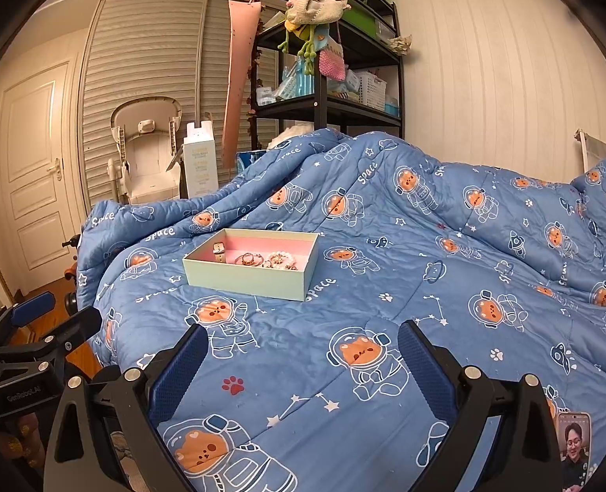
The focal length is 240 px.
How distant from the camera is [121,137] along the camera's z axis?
3.334ft

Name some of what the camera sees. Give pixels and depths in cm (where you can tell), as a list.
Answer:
- phone (574, 450)
- watch (218, 252): 36.5 cm
- pearl bracelet (280, 260)

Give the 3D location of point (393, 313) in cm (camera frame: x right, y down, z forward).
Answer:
(12.3, 9.1, 30.3)

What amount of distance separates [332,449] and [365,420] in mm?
41

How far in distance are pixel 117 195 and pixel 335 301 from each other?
1.436 m

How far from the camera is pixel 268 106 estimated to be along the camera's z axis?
101.2 centimetres

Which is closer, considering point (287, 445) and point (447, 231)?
point (287, 445)

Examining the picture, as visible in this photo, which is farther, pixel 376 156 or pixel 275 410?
pixel 376 156

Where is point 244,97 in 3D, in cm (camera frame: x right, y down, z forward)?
(-31.4, -80.1, 108.8)

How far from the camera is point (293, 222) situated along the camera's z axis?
586 mm

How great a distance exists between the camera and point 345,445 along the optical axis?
0.139 meters

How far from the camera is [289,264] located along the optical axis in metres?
0.424

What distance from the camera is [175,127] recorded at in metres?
1.236

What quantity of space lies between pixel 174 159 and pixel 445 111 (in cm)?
141.4

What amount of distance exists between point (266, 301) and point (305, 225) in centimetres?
28.9

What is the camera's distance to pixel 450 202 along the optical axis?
1.645 feet

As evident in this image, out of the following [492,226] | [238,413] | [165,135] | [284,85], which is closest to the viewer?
[238,413]

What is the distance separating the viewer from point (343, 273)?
1.303 ft
